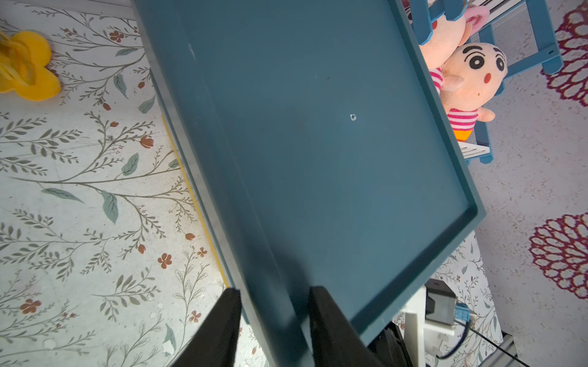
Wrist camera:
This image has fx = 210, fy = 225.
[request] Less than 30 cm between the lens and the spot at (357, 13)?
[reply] yes
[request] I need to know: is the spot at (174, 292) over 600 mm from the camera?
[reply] no
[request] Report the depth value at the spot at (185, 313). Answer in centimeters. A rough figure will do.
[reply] The spot at (185, 313) sits about 26 cm away.
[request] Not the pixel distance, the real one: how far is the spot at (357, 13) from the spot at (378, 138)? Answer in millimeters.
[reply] Straight line: 81 mm.
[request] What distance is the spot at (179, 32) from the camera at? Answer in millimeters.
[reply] Roughly 85 mm from the viewpoint.
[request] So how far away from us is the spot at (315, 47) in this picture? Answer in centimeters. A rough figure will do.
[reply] It's about 12 cm away.
